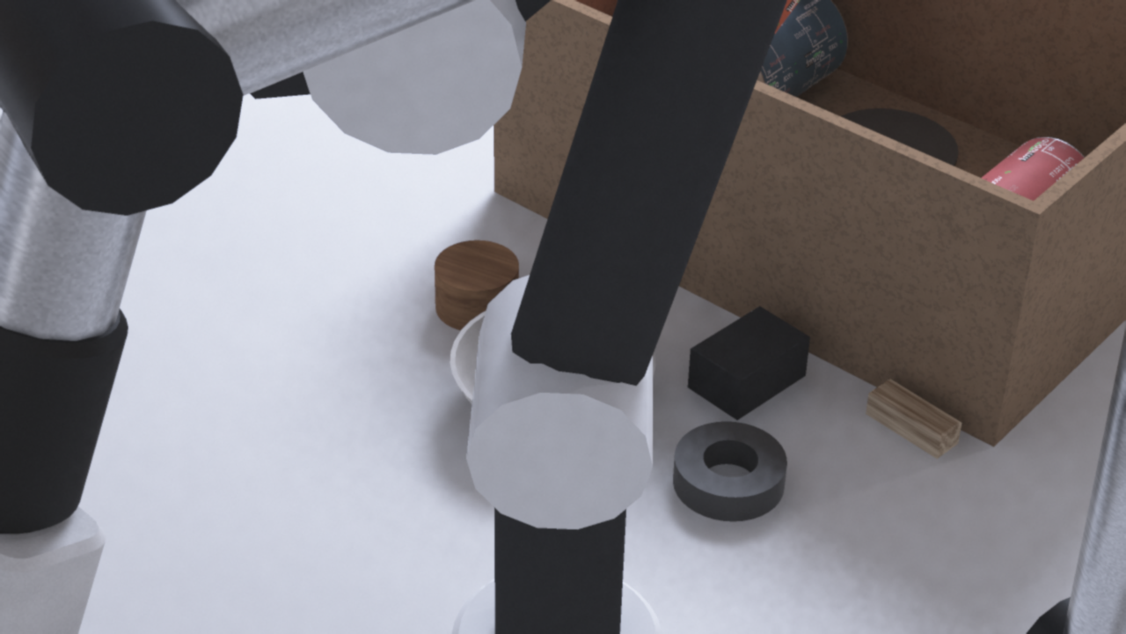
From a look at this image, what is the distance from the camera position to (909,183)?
117.9 centimetres

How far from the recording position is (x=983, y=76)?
1.48 meters

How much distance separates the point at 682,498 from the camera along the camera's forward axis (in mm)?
1190

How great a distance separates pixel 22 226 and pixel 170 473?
2.269 feet

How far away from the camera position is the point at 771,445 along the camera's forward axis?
1.20 m

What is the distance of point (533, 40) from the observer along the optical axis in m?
1.33

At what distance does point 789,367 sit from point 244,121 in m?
0.47

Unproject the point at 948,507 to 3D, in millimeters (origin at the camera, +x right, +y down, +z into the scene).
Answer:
(222, 110, 1191)

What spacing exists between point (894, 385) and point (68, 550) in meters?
0.76

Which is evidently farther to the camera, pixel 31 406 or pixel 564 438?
pixel 564 438

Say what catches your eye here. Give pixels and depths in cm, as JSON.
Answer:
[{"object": "box", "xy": [748, 362], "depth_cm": 124.0}]

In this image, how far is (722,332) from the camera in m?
1.26

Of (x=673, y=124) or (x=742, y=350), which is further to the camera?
(x=742, y=350)

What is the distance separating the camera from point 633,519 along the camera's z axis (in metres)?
1.18

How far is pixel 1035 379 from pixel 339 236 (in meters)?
0.47

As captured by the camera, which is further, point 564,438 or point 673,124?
point 564,438

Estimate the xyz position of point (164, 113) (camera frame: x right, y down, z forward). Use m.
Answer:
(-0.098, -0.050, 0.511)

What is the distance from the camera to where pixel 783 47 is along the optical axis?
4.802ft
